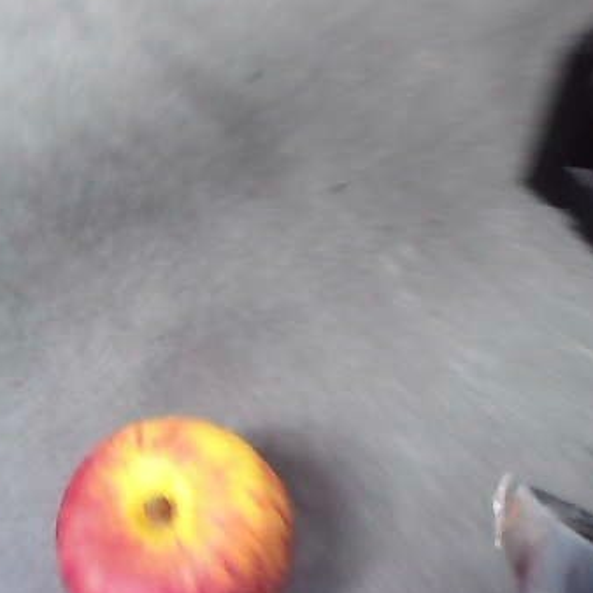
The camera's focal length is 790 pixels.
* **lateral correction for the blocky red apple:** Left: 1.8 cm.
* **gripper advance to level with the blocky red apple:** 7.3 cm.
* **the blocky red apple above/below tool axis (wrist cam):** Down: 5.7 cm.
